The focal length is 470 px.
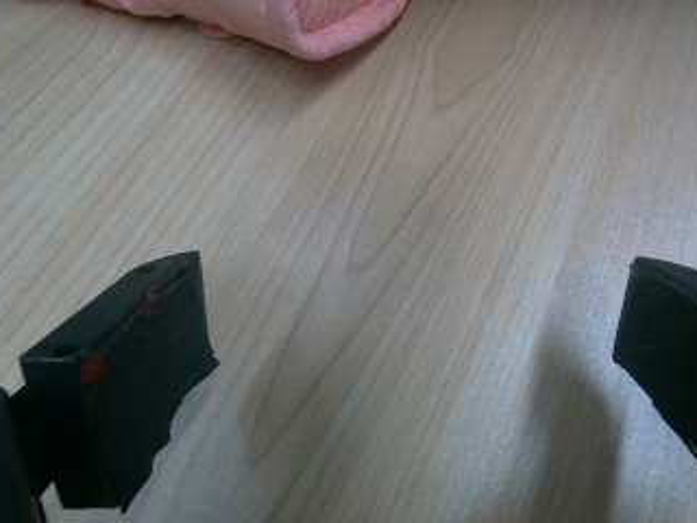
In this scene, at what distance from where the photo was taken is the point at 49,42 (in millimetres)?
175

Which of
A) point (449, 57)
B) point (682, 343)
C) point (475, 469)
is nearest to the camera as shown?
point (682, 343)

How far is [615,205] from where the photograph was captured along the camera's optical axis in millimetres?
121

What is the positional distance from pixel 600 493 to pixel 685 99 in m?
0.113

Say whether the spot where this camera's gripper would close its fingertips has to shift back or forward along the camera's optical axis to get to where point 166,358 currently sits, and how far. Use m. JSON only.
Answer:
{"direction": "back", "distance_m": 0.033}

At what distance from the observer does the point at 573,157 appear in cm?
12.9

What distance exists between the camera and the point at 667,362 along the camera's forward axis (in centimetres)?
7.6

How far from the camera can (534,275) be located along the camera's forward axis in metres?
0.115

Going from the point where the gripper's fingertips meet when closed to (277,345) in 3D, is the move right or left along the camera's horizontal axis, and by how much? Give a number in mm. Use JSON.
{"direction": "left", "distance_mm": 31}

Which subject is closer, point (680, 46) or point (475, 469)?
point (475, 469)

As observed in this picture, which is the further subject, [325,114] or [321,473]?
[325,114]

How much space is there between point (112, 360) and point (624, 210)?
12.1 centimetres

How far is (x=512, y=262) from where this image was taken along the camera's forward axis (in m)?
0.117

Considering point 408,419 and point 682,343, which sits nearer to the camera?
point 682,343

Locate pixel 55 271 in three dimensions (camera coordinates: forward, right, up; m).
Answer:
(0.132, -0.080, -0.003)

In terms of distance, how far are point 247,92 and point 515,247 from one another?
0.097m

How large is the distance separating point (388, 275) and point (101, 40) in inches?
5.48

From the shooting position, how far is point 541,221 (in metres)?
0.122

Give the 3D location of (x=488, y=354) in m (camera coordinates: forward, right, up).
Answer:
(0.109, 0.033, -0.022)

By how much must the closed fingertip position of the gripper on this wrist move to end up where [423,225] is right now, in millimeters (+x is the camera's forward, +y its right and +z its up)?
(12, 6, 17)

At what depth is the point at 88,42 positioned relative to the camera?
17.3cm

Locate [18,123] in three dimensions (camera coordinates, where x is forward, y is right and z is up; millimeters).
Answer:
(159, -108, 45)

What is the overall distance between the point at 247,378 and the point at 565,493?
7.4cm

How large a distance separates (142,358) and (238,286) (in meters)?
0.051

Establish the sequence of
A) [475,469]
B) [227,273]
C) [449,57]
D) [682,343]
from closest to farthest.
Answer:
[682,343]
[475,469]
[227,273]
[449,57]

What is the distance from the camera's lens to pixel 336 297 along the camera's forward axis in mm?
119

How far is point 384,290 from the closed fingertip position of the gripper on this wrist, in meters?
0.007
